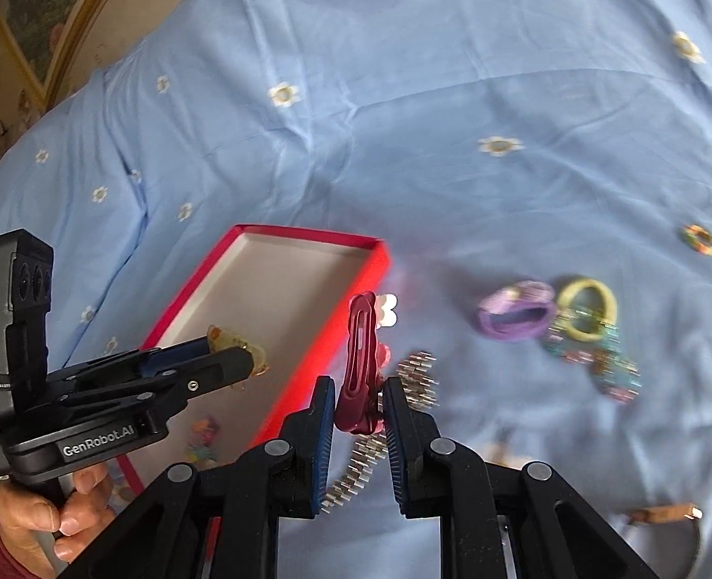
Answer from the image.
Give me the direct distance from the purple scrunchie located at (514, 313) to the box located at (307, 234). Round it.
Answer:
20 centimetres
Give me the direct distance from pixel (162, 269) to pixel (468, 177). Round it.
Answer:
50 centimetres
Give me the direct distance from the dark red hair clip located at (362, 357) to pixel (150, 91). Round it.
Answer:
76 centimetres
Give me the direct distance from pixel (297, 468) to pixel (315, 422). Round it.
Answer:
2 centimetres
Give me the direct distance from pixel (331, 549) to pixel (607, 161). Round it.
Answer:
37 centimetres
